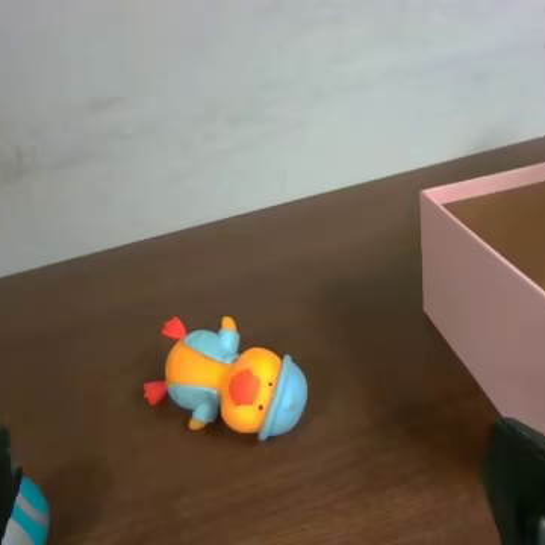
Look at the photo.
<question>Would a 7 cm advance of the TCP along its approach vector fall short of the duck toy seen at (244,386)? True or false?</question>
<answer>true</answer>
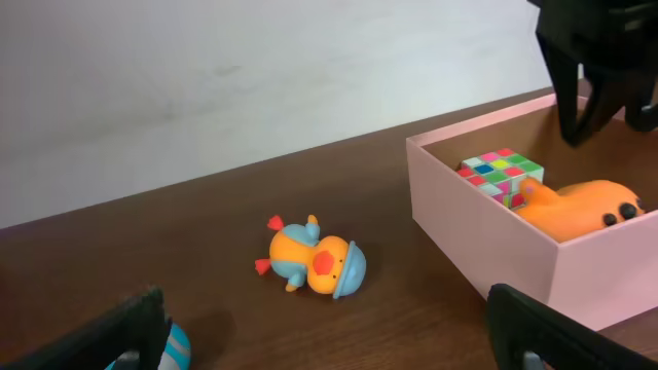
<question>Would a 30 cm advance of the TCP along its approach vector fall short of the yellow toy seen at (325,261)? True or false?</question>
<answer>false</answer>
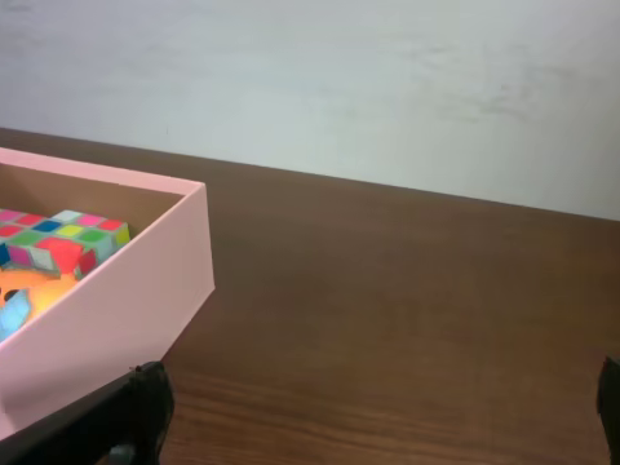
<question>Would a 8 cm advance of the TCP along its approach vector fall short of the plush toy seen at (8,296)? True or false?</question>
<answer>true</answer>
